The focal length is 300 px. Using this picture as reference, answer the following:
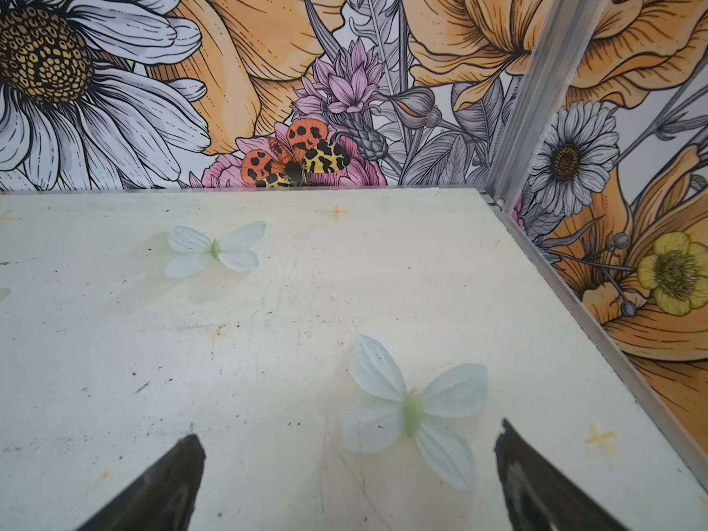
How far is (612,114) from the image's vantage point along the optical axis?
0.299 meters

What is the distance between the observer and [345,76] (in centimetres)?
36.1

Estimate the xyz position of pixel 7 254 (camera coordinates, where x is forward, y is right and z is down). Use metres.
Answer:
(0.292, -0.345, -0.010)

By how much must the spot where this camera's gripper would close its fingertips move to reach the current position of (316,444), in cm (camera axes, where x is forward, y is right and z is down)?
(9.0, -2.1, 5.1)

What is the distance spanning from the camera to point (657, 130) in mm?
261

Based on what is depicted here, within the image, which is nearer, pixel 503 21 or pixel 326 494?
pixel 326 494

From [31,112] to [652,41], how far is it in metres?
0.631

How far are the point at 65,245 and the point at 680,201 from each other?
0.564 metres

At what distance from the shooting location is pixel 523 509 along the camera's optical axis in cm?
7.9

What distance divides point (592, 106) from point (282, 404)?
403 mm

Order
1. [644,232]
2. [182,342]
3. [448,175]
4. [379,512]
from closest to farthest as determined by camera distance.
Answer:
1. [379,512]
2. [182,342]
3. [644,232]
4. [448,175]

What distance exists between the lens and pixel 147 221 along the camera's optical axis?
1.104 feet

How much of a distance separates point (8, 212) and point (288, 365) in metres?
0.387

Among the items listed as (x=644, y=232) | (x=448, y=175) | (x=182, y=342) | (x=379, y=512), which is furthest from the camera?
(x=448, y=175)

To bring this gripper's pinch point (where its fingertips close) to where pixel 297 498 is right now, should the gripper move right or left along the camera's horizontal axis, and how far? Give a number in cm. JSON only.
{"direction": "left", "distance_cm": 3.0}

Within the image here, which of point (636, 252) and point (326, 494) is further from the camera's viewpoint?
point (636, 252)

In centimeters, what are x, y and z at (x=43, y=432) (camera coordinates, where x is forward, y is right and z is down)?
(18.0, -19.5, 9.8)

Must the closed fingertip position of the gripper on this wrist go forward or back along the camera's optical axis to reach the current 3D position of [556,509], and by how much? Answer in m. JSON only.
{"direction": "back", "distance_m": 0.028}

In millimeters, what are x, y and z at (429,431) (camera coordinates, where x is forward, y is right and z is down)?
(191, 49, 102)

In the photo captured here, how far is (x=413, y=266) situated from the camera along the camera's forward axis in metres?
0.304

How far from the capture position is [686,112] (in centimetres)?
24.0

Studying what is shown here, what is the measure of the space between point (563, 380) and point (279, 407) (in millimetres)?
209

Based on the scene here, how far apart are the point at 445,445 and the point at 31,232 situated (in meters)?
0.444

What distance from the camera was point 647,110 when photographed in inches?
10.56

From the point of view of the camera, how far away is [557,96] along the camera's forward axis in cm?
35.8

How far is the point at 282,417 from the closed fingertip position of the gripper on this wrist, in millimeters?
118

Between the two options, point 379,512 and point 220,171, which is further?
point 220,171
